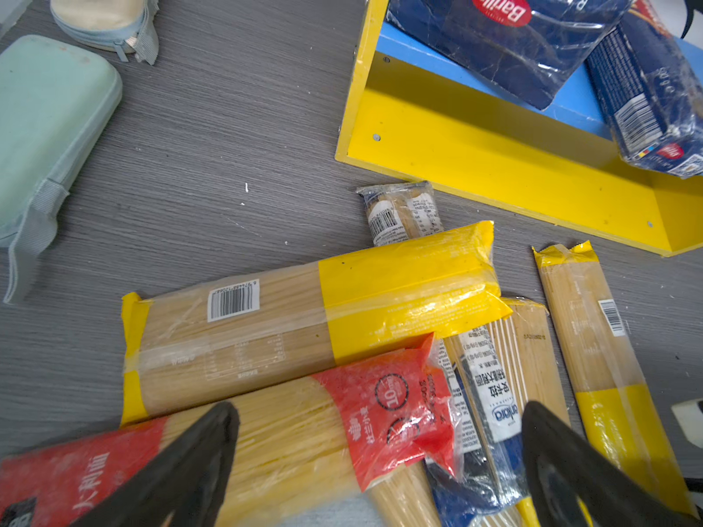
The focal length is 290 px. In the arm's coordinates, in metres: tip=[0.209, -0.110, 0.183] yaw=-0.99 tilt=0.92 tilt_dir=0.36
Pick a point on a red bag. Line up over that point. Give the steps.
Red bag: pixel (307, 424)
Going straight down, the gripper lands at: (326, 408)
Gap right in the image ≈ -0.010 m
Gap up in the image ≈ -0.008 m
Image right, in the arm's axes = (cos(yaw), sin(yaw)) = (cos(-0.99), sin(-0.99)) = (0.549, -0.836)
Image up, in the arm's axes = (-sin(yaw), cos(yaw)) = (0.836, 0.549)
Move = gap right * image right + gap up * image up = -0.010 * (0.549, -0.836) + (-0.008) * (0.836, 0.549) = (-0.012, 0.004) m
New position = tip + move = (0.209, -0.110) + (-0.012, 0.004) = (0.197, -0.106) m
Length of the move = sqrt((-0.012)^2 + 0.004^2) = 0.013 m
Lined up already (within 0.02 m)? 0.013 < 0.02, so yes
